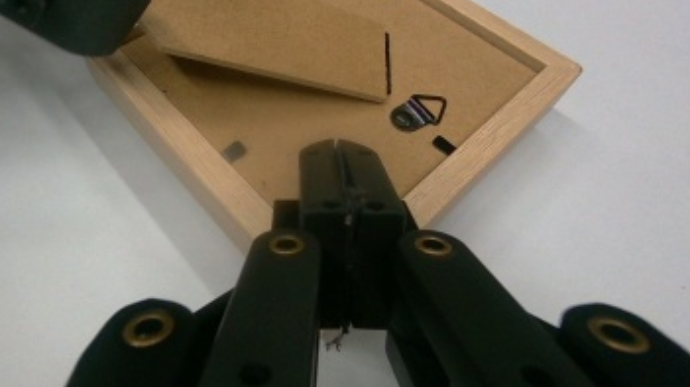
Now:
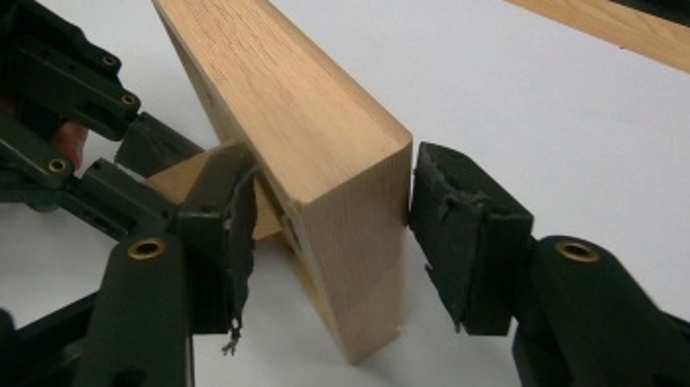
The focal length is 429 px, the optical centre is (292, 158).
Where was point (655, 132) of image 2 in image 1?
out of view
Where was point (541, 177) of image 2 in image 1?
[563, 33]
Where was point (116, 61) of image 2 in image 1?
moved
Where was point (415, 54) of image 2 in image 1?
out of view
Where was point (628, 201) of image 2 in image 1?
[655, 55]
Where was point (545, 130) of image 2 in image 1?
out of view
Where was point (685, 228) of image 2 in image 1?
out of view
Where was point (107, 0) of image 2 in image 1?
out of view
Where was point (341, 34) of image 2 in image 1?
out of view
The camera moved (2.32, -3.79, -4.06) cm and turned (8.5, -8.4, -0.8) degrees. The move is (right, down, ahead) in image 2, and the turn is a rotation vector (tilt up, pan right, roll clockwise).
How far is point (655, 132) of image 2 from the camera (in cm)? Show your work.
Same point in image 1: out of view, so can't triangulate
Depth ~ 23.7 cm
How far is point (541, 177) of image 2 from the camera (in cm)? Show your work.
Same point in image 1: (563, 33)
Lens distortion: small
Without the rotation = (563, 33) rotated by (-8.5, 8.4, 0.8) degrees = (651, 94)
Shift in x = 651 - 541 = 110 px
Pixels from centre = 651 - 292 = 359 px
Depth = (focal length * move right - pixels from centre * move ahead) / shift = (429 * 2.32 - 359 * (-4.06)) / 110 = (995.28 - (-1457.54)) / 110 = 2452.82 / 110 = 22.3 cm
